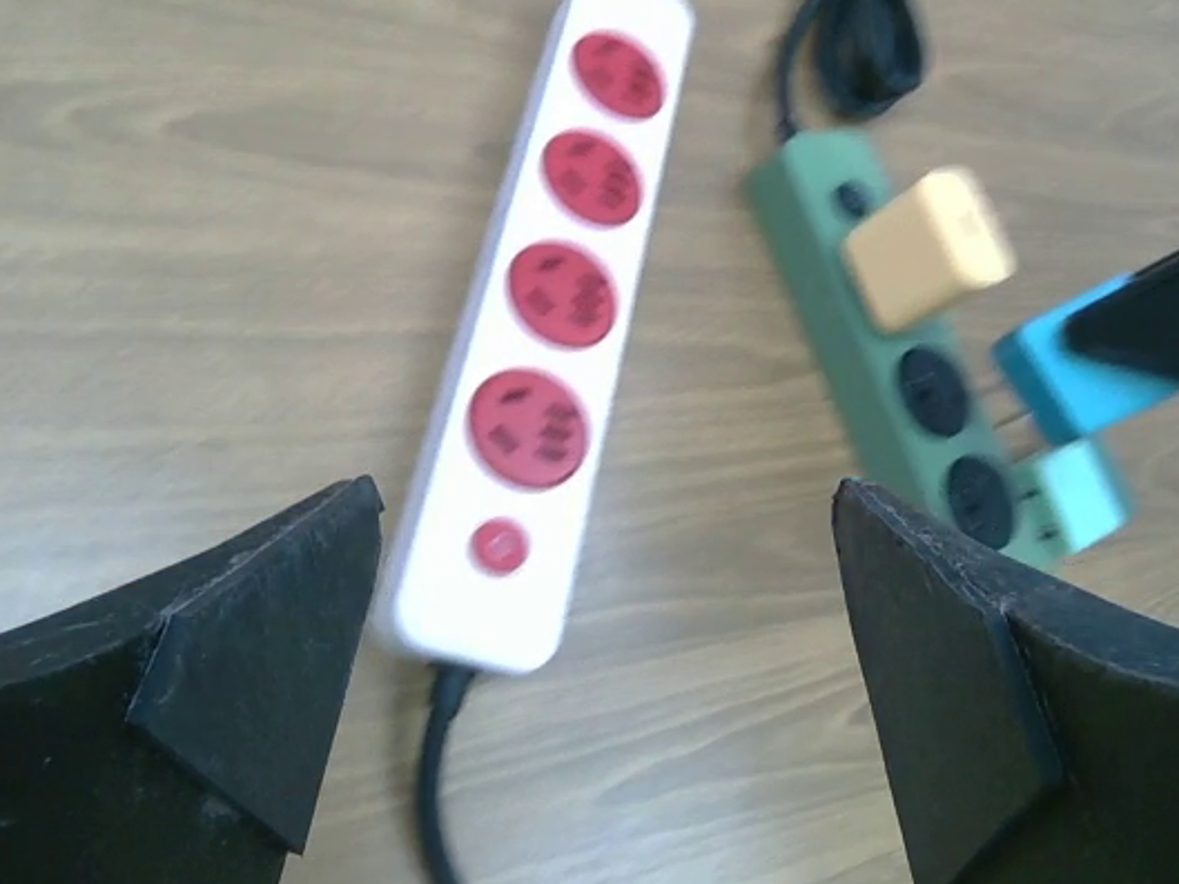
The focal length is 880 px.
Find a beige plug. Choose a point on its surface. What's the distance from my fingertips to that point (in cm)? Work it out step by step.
Where the fingertips would meet: pixel (607, 495), depth ≈ 14.9 cm
Beige plug: pixel (934, 243), depth ≈ 28.9 cm
Ahead = object depth - fingertip depth = 28.9 - 14.9 = 14.0 cm
Right of the fingertips ≈ 10.3 cm
Down from the fingertips ≈ -6.8 cm
Straight-line distance = √(ahead² + right² + down²) = √(14.0² + 10.3² + (-6.8)²) = 18.7 cm
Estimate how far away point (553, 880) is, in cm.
24.4
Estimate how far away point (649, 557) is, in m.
0.287
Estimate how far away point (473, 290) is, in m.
0.273
